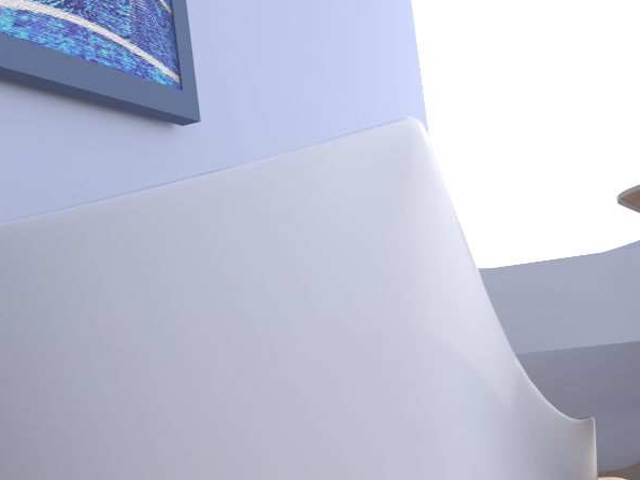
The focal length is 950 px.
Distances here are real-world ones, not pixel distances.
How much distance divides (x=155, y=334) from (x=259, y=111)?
2.14 m

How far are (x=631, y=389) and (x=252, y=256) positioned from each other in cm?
150

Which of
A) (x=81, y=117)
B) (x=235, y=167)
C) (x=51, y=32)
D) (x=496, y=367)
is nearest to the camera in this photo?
(x=235, y=167)

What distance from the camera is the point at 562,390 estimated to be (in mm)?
1904

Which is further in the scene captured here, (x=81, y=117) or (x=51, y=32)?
(x=81, y=117)

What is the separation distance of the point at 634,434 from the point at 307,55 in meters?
1.65

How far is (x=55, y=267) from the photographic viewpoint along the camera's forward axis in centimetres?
53

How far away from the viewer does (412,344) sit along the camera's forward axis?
0.51 metres

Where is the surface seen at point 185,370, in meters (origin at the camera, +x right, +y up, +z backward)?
(-0.07, -0.07, -0.51)

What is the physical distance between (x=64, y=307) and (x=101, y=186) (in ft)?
4.72

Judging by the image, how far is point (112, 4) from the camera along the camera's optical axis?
1946 millimetres

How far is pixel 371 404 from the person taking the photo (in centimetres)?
51

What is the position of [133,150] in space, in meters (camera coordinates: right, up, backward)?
(-0.40, 0.19, -2.05)

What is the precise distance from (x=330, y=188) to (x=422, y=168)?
5cm

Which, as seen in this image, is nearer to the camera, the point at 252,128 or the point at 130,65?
the point at 130,65

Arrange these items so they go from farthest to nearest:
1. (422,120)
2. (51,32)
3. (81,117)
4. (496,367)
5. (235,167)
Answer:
(422,120) > (81,117) > (51,32) > (496,367) > (235,167)

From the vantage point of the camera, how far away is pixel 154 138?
2131 mm

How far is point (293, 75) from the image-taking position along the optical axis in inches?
112

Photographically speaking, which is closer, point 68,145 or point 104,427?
point 104,427

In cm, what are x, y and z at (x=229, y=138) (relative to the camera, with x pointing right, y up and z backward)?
(-23, 26, -244)

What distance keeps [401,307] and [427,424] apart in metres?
0.07

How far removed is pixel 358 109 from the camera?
3291 millimetres

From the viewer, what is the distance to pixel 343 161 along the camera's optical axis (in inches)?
19.6
